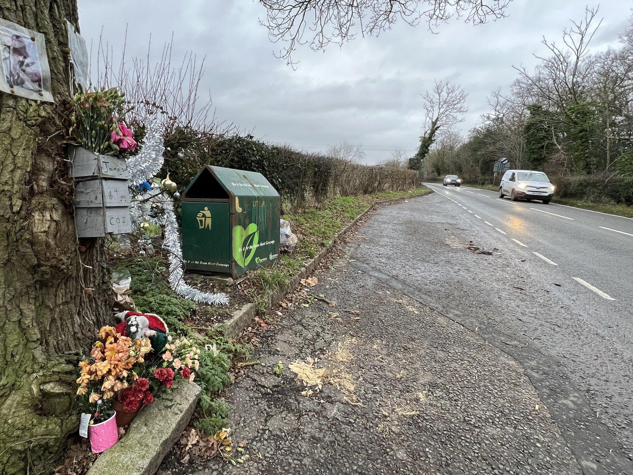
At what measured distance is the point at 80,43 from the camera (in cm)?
179

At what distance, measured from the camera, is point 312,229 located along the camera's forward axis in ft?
24.7

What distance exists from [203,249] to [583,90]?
31513mm

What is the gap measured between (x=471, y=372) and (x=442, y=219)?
9511mm

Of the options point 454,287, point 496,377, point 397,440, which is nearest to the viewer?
point 397,440

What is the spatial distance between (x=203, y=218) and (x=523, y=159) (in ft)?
127

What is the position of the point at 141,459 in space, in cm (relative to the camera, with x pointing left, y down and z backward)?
(81, 103, -155)

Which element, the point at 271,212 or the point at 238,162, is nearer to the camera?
the point at 271,212

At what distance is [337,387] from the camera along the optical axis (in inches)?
100

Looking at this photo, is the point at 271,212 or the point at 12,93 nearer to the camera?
the point at 12,93

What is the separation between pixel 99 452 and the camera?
1557mm

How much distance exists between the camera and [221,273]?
375 centimetres

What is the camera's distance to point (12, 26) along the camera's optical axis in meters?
1.38

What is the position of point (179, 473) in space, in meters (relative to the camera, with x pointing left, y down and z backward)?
(0.69, 1.19, -1.70)

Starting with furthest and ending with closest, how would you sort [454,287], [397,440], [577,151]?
[577,151] > [454,287] > [397,440]

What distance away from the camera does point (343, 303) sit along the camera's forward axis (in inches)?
165

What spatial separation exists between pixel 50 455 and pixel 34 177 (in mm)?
1244

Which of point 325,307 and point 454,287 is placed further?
point 454,287

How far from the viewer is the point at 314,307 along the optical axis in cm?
399

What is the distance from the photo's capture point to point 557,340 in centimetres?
360

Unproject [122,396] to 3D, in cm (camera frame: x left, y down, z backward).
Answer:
(97, 79, -165)

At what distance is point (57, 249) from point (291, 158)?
7.15m

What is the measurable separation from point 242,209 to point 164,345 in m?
1.91
